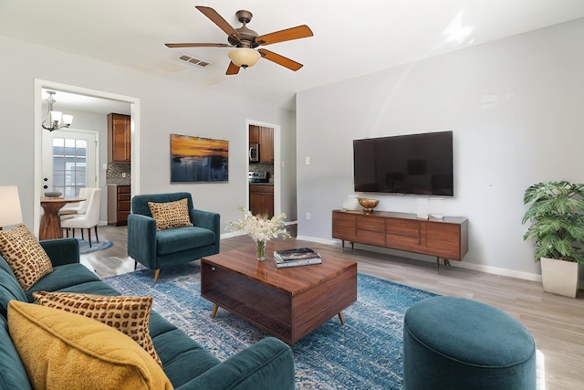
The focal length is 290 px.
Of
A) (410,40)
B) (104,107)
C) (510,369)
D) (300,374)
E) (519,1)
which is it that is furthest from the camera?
(104,107)

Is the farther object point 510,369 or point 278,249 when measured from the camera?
point 278,249

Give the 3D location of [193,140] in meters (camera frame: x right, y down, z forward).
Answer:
(-1.59, -0.89, 4.76)

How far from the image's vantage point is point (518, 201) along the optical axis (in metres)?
3.17

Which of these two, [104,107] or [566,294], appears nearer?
[566,294]

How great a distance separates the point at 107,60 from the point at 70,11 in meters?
1.13

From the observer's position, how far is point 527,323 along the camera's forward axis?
221 cm

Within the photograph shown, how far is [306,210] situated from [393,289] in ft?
8.21

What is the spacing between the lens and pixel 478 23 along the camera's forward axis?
2896 millimetres

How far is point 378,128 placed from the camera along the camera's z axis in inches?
165

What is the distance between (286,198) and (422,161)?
3.30 m

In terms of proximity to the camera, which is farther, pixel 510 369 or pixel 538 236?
pixel 538 236

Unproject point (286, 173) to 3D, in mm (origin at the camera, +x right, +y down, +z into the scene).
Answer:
(-110, -481, 6438)

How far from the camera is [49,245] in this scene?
87.8 inches

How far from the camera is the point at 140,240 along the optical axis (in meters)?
3.11

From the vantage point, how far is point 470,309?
1.44m

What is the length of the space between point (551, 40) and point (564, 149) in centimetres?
111

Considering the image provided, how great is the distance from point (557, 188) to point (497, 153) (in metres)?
0.70

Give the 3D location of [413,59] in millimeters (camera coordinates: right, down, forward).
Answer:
(1566, -1736, 3766)

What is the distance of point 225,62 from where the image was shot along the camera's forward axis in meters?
3.84

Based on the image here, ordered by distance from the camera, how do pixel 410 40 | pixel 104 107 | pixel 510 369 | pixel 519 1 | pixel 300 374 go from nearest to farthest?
pixel 510 369 → pixel 300 374 → pixel 519 1 → pixel 410 40 → pixel 104 107

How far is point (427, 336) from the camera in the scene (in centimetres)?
125

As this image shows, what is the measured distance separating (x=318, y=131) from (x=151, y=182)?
8.95 feet
